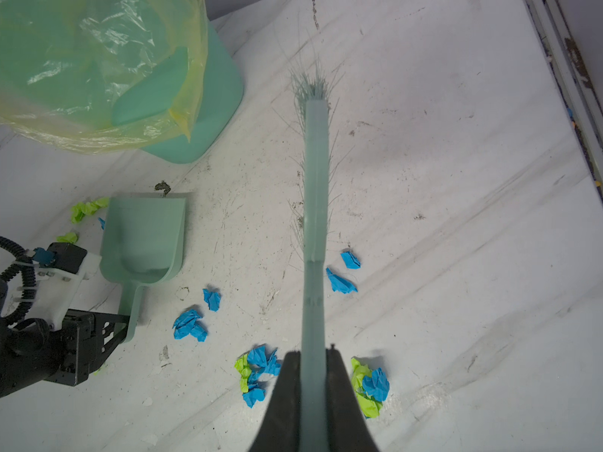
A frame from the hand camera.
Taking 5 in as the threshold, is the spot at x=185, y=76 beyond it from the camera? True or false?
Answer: true
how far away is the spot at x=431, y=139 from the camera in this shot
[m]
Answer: 0.334 m
